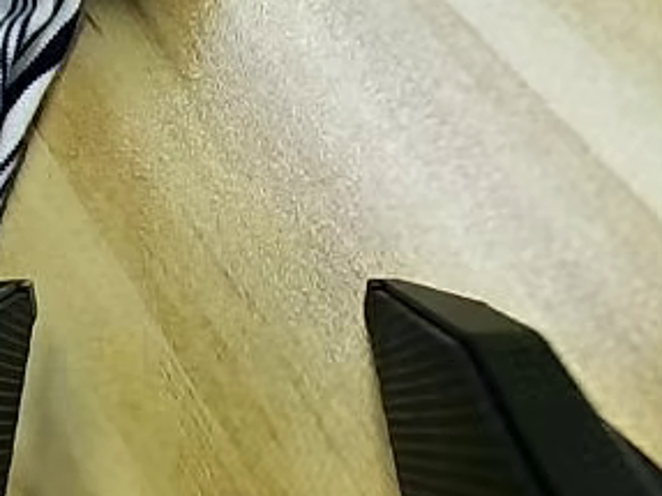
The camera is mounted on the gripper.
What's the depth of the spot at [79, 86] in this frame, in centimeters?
12

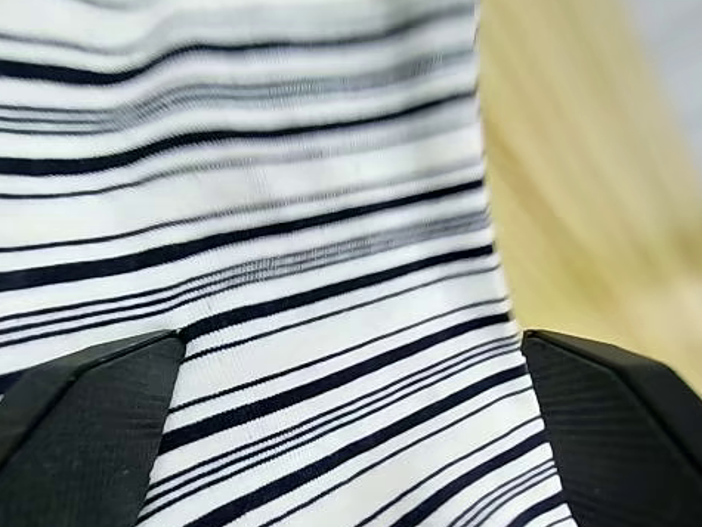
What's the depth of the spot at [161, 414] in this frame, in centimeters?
9

